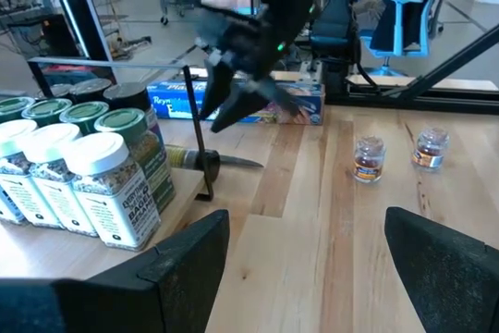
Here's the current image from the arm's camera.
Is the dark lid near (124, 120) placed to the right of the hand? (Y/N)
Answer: N
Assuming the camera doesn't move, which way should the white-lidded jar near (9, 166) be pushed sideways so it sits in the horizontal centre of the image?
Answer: Right
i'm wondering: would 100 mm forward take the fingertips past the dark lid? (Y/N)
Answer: N
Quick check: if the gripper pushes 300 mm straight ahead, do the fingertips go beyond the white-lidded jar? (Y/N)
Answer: Y
